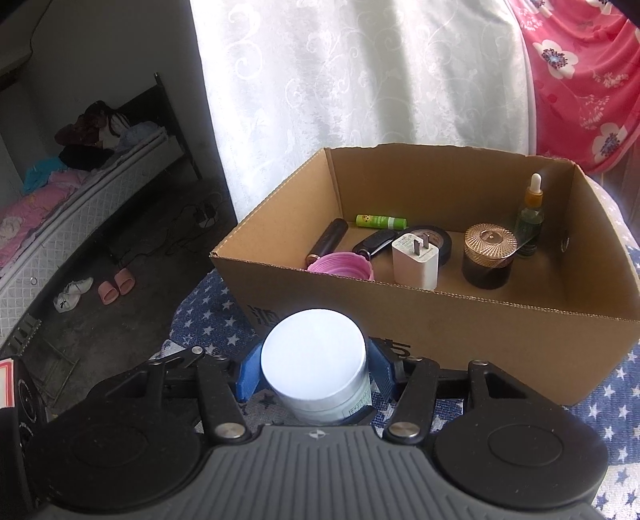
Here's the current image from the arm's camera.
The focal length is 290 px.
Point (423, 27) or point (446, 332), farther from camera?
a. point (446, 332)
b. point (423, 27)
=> b
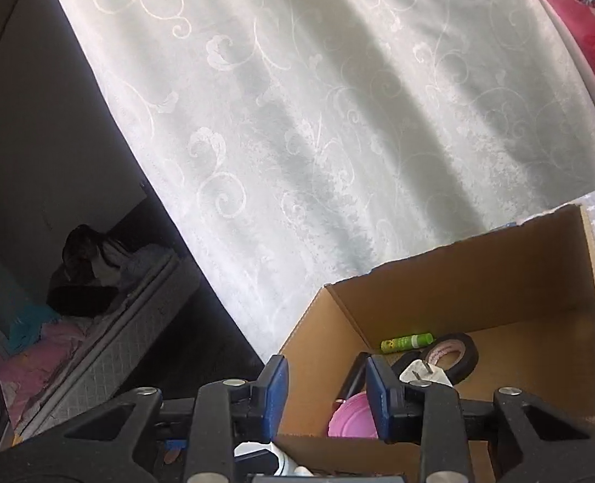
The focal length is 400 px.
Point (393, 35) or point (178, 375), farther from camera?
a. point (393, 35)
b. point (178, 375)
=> b
